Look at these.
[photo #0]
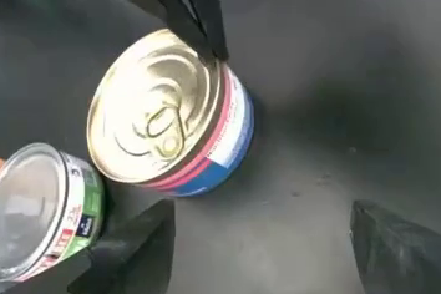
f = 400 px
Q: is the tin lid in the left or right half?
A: Left
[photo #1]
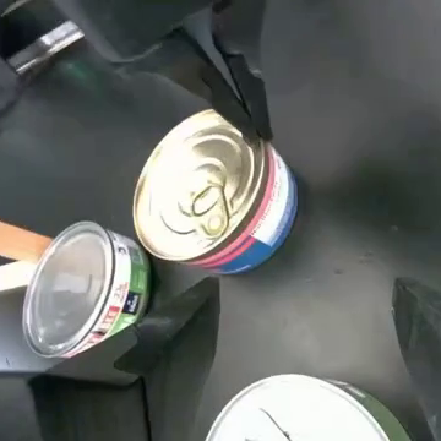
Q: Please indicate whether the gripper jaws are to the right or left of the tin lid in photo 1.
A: Right
